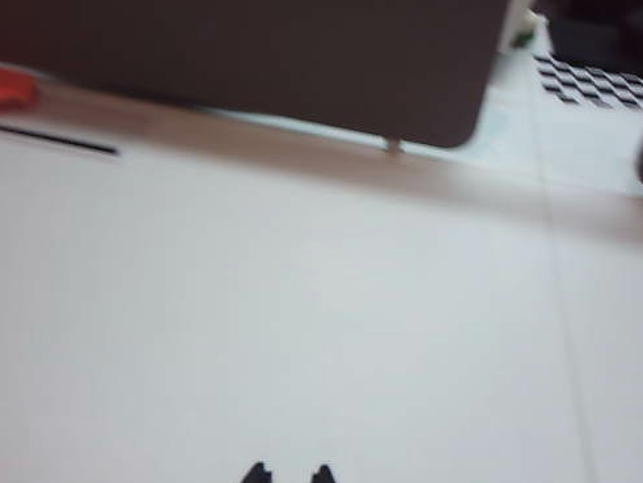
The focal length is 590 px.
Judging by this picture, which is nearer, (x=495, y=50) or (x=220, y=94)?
(x=495, y=50)

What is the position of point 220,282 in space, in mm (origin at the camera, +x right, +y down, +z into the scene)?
(-97, 39, 577)

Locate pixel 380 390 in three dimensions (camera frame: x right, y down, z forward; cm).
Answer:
(4.9, 12.4, 48.9)

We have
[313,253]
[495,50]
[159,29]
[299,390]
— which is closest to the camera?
[299,390]

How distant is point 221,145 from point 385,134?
0.212 meters

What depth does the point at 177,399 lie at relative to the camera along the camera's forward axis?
1.536 feet

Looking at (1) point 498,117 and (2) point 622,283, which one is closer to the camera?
(2) point 622,283

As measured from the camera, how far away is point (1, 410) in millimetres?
449

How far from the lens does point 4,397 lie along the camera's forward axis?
0.459 m

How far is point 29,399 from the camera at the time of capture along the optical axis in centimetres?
45.8

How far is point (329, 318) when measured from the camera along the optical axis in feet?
1.806

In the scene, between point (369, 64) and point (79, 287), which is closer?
point (79, 287)

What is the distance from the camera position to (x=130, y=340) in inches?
20.09

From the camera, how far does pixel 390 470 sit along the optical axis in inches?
17.04

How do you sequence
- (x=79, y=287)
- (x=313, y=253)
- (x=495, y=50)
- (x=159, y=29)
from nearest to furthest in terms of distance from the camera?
(x=79, y=287), (x=313, y=253), (x=495, y=50), (x=159, y=29)

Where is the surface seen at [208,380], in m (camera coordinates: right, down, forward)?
(-0.091, 0.112, 0.484)

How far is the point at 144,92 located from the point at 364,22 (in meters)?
0.347

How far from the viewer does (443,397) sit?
1.605ft

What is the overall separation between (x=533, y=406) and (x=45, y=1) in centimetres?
73.9

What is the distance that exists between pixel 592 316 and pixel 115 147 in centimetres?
58.0

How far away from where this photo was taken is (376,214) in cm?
68.9

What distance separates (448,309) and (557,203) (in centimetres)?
26.9

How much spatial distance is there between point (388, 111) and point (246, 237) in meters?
0.262
